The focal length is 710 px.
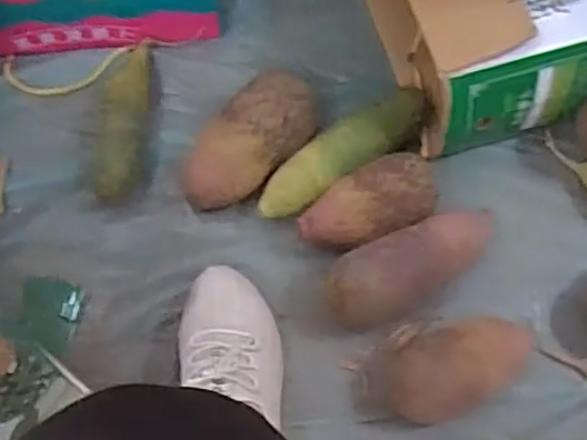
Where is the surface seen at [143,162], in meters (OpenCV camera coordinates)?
(-0.161, -0.062, 0.755)

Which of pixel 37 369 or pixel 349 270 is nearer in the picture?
pixel 37 369

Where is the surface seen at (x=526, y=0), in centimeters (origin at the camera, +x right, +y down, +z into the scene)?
(22.1, -20.9, 68.1)

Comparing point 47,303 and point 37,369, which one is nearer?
point 37,369

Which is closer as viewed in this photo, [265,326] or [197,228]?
[265,326]

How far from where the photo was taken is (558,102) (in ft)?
2.398

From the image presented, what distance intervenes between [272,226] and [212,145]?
0.373 ft

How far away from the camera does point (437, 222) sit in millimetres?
695

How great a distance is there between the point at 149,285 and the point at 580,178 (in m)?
0.463

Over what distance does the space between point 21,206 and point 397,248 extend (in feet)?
1.307

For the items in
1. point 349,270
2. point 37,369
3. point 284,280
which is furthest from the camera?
point 284,280

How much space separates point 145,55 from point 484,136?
1.271ft

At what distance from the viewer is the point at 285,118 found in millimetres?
703

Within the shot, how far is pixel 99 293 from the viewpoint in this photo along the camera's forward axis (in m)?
0.706

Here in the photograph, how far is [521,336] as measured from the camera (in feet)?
2.053

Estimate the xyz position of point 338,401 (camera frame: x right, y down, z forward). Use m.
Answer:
(0.042, 0.169, 0.660)

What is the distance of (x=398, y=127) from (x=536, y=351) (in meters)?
0.260

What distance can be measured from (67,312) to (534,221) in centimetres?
48.4

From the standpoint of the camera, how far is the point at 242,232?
0.740 m

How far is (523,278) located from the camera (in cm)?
71.9

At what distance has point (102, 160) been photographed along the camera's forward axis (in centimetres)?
73.0

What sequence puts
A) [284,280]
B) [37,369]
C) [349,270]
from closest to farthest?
1. [37,369]
2. [349,270]
3. [284,280]

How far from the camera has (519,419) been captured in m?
0.688
